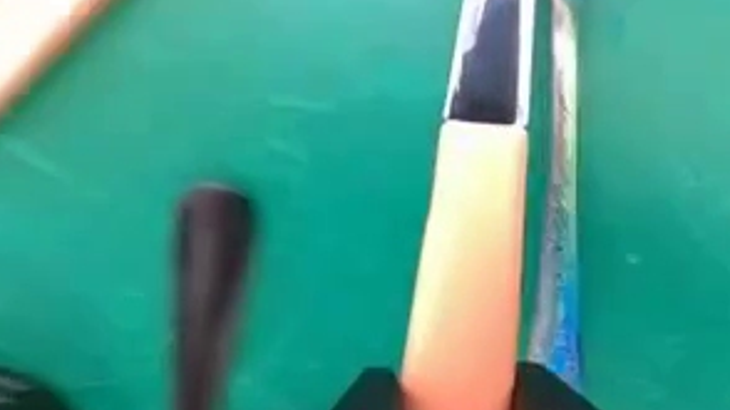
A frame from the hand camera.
(1) Let me check the distance from the surface at x=438, y=314 to the surface at x=8, y=85. (in centimeters) A rough figure will do. Digits only.
Solution: 14
(2) how far away is the surface at x=577, y=160 from the tan-handled fork at x=460, y=289
(in centimeters) A rough figure will do. Digits only.
Solution: 8
(3) Would you say the tan-handled fork at x=460, y=289 lies more than 20 cm from where the camera is? (Y/N)
Solution: N
(4) Okay, how far behind the surface at x=505, y=187 does the surface at x=577, y=160 sit, in centimeters? A rough figure will do. Digits only.
Solution: 7
(5) Please determine whether the surface at x=294, y=132 is closer to the camera than the surface at x=438, y=314. (Y/N)
Solution: N
(6) Guess how far the surface at x=11, y=187 is from the lens. (in centimeters) A rough figure will do. Digits only.
Solution: 20
(7) Estimate the true distance between the surface at x=184, y=113 and the surface at x=294, y=132. (in centimeters) A rough figure will do. Digits only.
Solution: 3
(8) From this vantage point, how far off is the surface at x=8, y=85, in centimeters? A rough figure will do. Digits only.
Solution: 19
